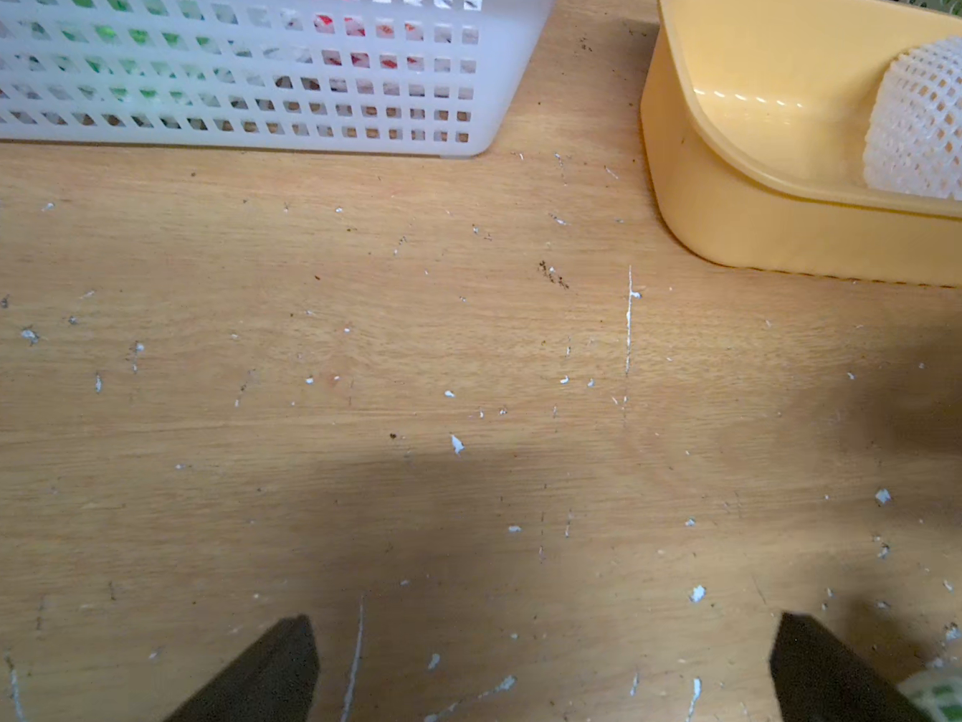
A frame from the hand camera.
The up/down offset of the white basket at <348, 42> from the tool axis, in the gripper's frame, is 10.9 cm up.
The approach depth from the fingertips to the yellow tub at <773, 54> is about 28.4 cm.
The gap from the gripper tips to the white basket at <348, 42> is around 19.7 cm.
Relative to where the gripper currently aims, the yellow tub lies 14.7 cm right and 11.6 cm up.
